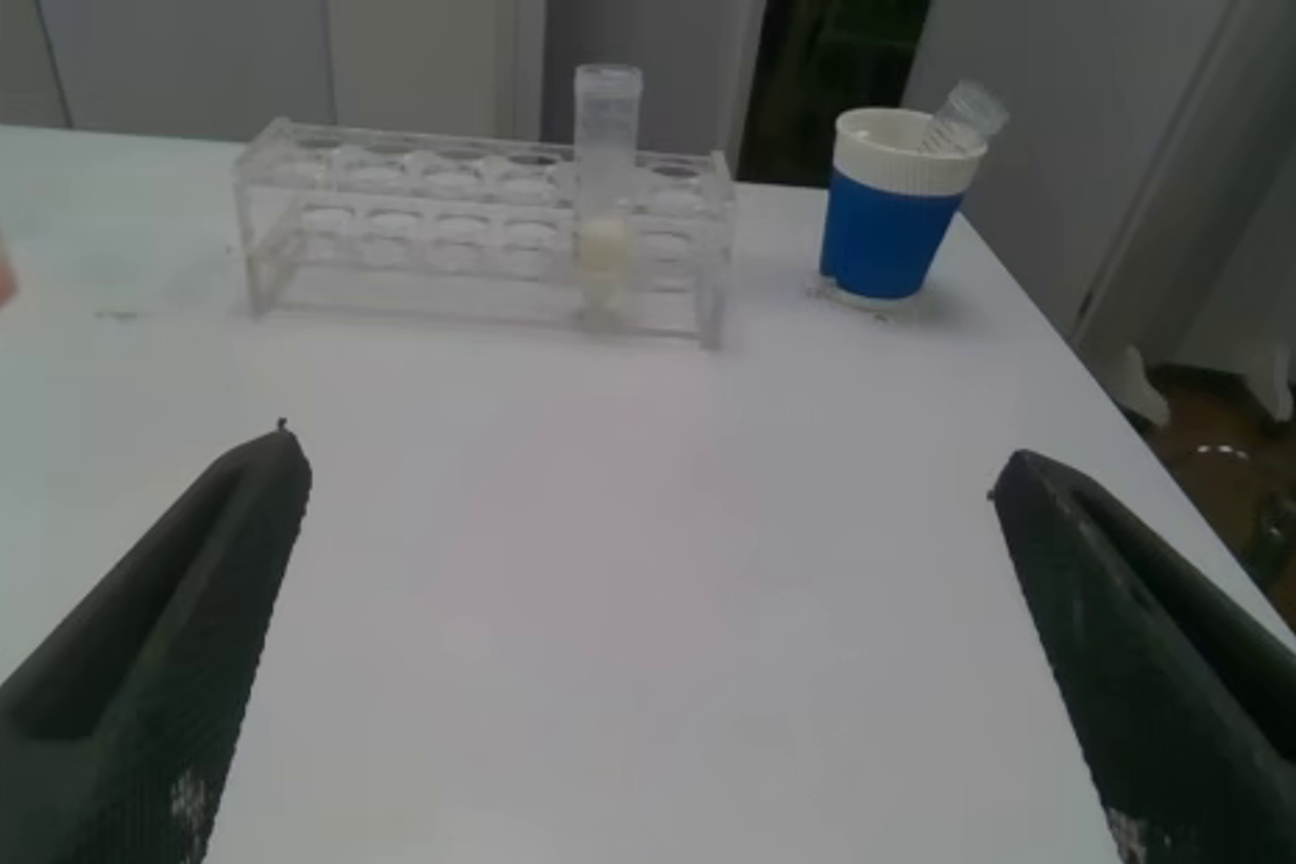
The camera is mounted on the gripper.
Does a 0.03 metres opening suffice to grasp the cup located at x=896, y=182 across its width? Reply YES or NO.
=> NO
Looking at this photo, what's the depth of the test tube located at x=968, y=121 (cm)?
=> roughly 46.7 centimetres
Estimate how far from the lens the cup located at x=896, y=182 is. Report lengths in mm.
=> roughly 455 millimetres
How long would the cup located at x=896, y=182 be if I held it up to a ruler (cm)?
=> roughly 10.4 centimetres
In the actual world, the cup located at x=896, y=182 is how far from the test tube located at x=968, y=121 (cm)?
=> roughly 5.7 centimetres
